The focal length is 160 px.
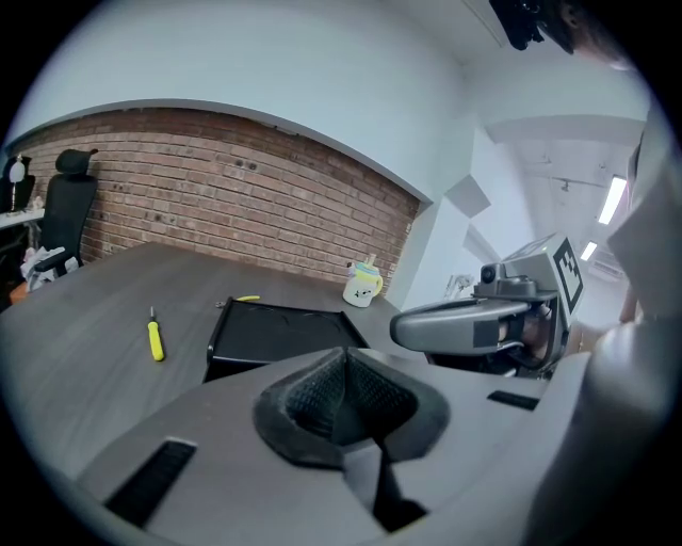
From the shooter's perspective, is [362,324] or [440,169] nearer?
[362,324]

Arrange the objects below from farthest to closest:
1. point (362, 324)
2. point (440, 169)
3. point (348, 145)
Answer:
point (440, 169), point (348, 145), point (362, 324)

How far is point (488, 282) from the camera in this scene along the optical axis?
130 mm

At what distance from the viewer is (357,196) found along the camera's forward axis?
88.0 centimetres

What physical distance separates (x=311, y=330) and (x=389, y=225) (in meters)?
0.923

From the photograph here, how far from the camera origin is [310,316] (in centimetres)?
31.8

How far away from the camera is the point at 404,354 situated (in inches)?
15.68

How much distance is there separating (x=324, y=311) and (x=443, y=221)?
1013 mm

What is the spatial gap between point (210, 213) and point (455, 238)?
1528 millimetres

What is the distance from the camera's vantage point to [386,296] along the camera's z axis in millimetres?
1188

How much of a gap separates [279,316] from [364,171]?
909 mm

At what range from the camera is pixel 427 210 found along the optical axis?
3.192ft

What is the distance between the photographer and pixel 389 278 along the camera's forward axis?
1158 millimetres

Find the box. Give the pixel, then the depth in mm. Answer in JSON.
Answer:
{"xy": [282, 333], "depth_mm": 242}

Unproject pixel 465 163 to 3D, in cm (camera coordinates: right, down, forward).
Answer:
(74.9, -65.7, 72.6)

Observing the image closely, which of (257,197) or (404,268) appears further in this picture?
(404,268)

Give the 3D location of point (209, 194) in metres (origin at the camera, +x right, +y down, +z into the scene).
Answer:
(-0.643, -0.373, 0.605)

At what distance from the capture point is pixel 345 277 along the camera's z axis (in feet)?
3.344
